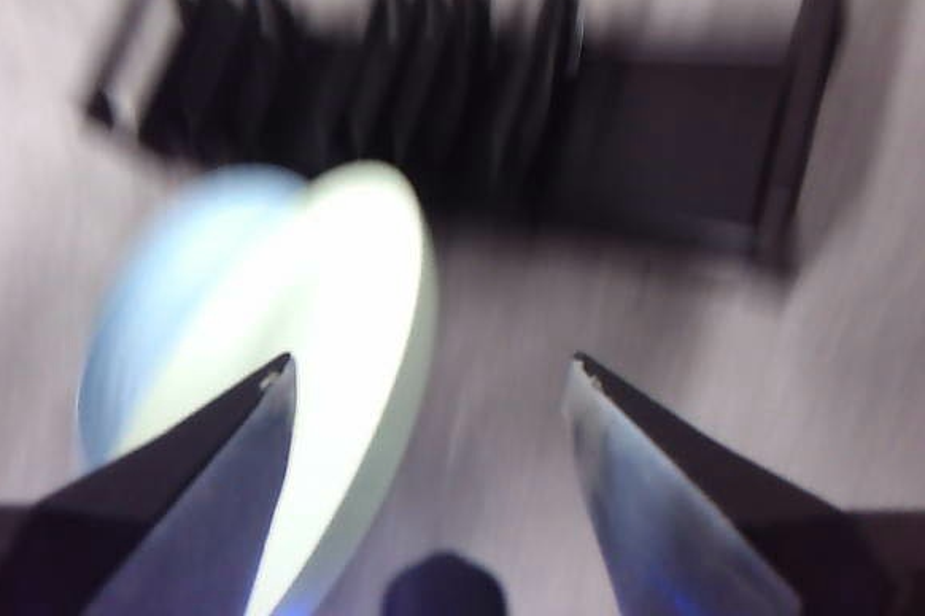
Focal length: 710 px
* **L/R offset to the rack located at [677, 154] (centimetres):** right: 11.6
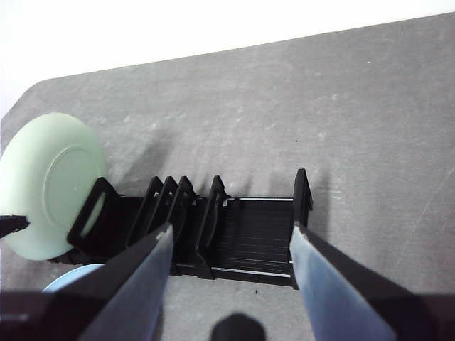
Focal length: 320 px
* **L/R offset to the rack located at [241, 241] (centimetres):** right: 1.2
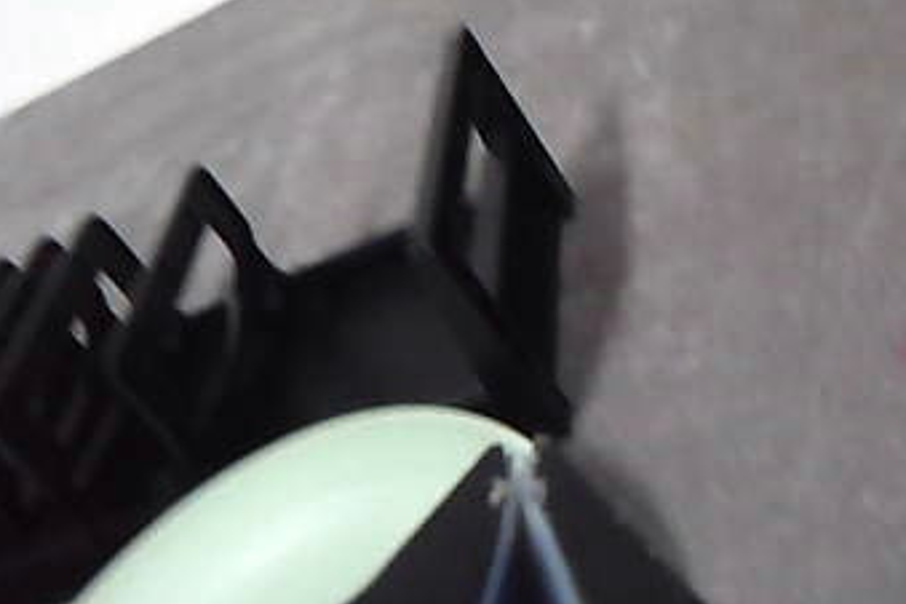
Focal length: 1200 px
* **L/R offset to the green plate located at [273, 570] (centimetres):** left: 6.5
